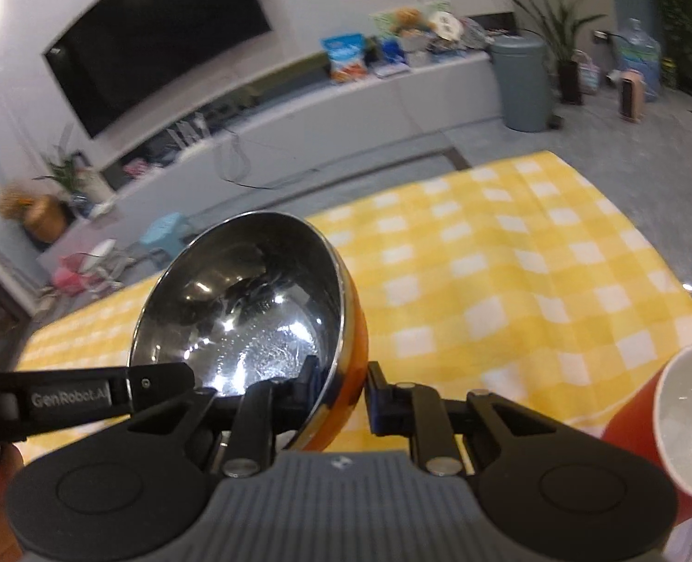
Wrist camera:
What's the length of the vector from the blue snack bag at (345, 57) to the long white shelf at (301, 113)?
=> 0.37 meters.
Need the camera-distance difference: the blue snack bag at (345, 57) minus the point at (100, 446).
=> 1.36 meters.
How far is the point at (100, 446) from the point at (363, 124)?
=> 1.60 meters.
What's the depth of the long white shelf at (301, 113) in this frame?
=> 1.42 meters.
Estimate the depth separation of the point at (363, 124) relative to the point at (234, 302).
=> 1.27 meters.
